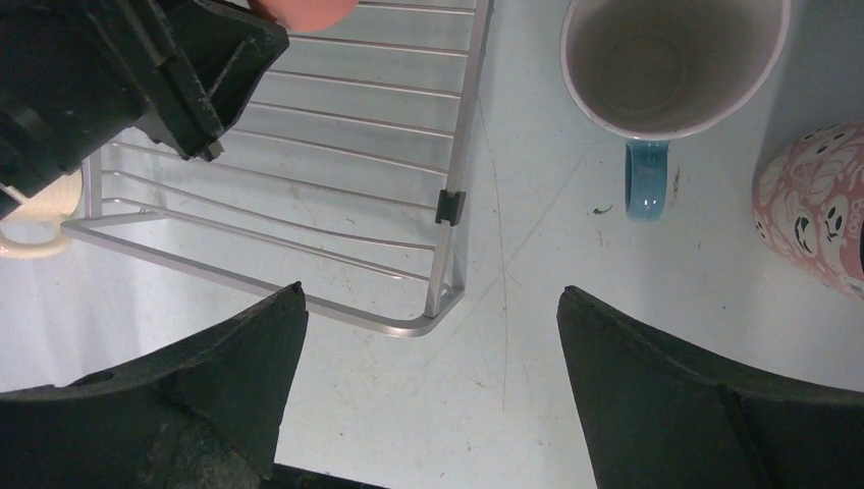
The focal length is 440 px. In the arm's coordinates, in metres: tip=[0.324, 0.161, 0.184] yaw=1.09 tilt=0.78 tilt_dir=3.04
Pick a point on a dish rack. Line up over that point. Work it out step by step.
Dish rack: at (328, 191)
Spot straight below the gripper: (517, 227)
Offset right in the picture: about -0.151 m
Offset up in the picture: about 0.022 m
Picture right, in the arm's axes = (cos(yaw), sin(yaw)) = (cos(1.09), sin(1.09)) = (0.462, 0.887)
Picture up, in the arm's axes = (-sin(yaw), cos(yaw)) = (-0.887, 0.462)
Move = offset right * picture right + offset up * picture up = -0.151 * (0.462, 0.887) + 0.022 * (-0.887, 0.462) = (-0.089, -0.124) m
Goal = tip + move = (0.324, 0.161) + (-0.089, -0.124) = (0.235, 0.037) m
Length of the move = sqrt((-0.089)^2 + (-0.124)^2) = 0.153 m
Already lined up (within 0.02 m)? 0.153 >= 0.02, so no
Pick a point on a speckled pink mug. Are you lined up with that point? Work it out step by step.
Speckled pink mug: at (808, 187)
Spot straight below the gripper: (517, 227)
Offset right in the picture: about 0.141 m
Offset up in the picture: about 0.034 m
Picture right, in the arm's axes = (cos(yaw), sin(yaw)) = (cos(1.09), sin(1.09)) = (0.462, 0.887)
Picture up, in the arm's axes = (-sin(yaw), cos(yaw)) = (-0.887, 0.462)
Move = offset right * picture right + offset up * picture up = 0.141 * (0.462, 0.887) + 0.034 * (-0.887, 0.462) = (0.035, 0.141) m
Goal = tip + move = (0.324, 0.161) + (0.035, 0.141) = (0.359, 0.302) m
Length of the move = sqrt(0.035^2 + 0.141^2) = 0.145 m
Lined up (within 0.02 m)? 0.145 >= 0.02, so no
